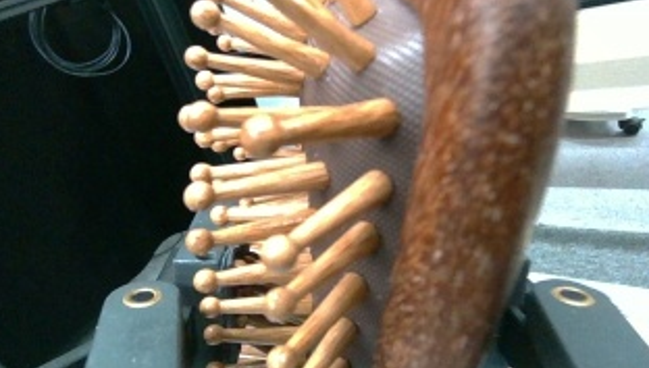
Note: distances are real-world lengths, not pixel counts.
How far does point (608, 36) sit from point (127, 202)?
4.417 ft

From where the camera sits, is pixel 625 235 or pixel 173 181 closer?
pixel 625 235

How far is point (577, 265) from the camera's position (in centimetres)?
118.9

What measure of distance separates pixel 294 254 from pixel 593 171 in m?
1.65

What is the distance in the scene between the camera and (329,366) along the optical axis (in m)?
0.08

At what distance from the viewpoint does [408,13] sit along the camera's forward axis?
6.5 centimetres

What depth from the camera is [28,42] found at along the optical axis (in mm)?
1099

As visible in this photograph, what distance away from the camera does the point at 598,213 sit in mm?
1320

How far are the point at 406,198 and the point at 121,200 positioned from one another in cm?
143.5

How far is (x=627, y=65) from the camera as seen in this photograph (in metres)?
1.09

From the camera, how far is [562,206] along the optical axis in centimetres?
138.4

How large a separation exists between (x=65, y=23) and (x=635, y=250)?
62.74 inches

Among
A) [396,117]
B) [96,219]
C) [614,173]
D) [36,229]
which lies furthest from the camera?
[614,173]

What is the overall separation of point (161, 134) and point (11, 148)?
16.62 inches

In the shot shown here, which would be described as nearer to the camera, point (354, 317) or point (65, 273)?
point (354, 317)

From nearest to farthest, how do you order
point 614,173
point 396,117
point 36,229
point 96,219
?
point 396,117, point 36,229, point 96,219, point 614,173

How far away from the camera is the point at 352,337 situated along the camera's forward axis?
0.08 meters

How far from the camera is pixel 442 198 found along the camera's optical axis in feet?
0.18

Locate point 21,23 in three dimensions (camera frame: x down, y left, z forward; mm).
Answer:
(-403, 760, 1084)

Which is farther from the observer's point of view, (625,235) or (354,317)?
(625,235)

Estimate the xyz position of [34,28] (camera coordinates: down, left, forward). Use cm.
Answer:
(-39.9, 74.1, 110.3)

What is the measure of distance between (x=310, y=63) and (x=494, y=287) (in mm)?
47

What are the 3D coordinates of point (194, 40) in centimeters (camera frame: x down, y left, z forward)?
(-41.1, 37.4, 127.7)
